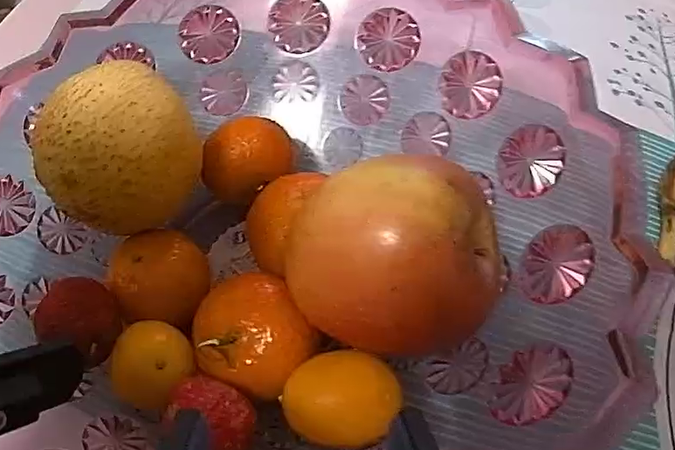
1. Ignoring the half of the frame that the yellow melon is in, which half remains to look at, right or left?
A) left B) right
B
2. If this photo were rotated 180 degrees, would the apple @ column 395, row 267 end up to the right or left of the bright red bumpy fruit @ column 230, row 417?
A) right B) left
B
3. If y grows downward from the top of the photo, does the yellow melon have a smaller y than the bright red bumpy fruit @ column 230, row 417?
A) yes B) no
A
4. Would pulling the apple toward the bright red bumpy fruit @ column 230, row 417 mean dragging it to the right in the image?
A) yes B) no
B
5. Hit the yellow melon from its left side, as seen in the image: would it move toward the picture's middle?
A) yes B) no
A
